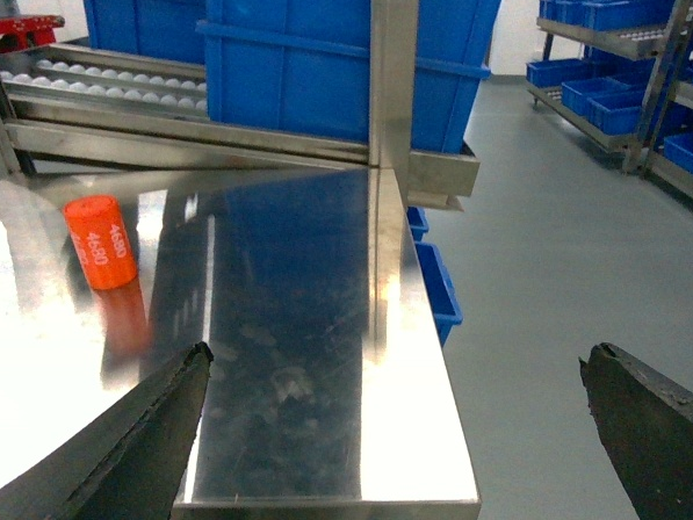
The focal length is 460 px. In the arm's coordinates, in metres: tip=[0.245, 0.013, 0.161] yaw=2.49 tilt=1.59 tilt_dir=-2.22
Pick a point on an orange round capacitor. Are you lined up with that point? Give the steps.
Orange round capacitor: at (94, 221)
Spot straight below the gripper: below the image
Error right in the image ≈ -0.250 m
Error up in the image ≈ 0.298 m
Image right, in the arm's axes = (cos(yaw), sin(yaw)) = (cos(2.49), sin(2.49)) = (-0.795, 0.606)
Image up, in the arm's axes = (-sin(yaw), cos(yaw)) = (-0.606, -0.795)
Move = error right · image right + error up · image up = -0.250 · (-0.795, 0.606) + 0.298 · (-0.606, -0.795) = (0.018, -0.388) m
New position = tip + move = (0.245, 0.013) + (0.018, -0.388) = (0.263, -0.375) m
Length of the move = √(0.018² + (-0.388)²) = 0.388 m
Lined up (within 0.02 m)? 0.388 ≥ 0.02, so no
